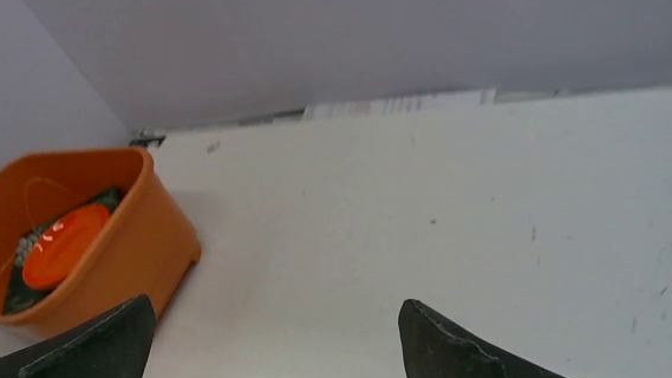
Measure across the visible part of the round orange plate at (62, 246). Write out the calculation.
True size ≈ 14.8 cm
Edges: (32, 287), (91, 204)
Size in pixels = √((91 − 32)² + (287 − 204)²) = 102 px
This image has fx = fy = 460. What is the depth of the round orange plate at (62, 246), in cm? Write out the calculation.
Depth = focal length × true size ÷ size in pixels = 460 × 14.8 ÷ 102 = 66.7 cm
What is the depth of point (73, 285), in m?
0.50
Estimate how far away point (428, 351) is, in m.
0.12
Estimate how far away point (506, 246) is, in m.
0.50
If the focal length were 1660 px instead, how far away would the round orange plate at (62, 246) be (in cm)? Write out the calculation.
Depth = focal length × true size ÷ size in pixels = 1660 × 14.8 ÷ 102 = 240.9 cm
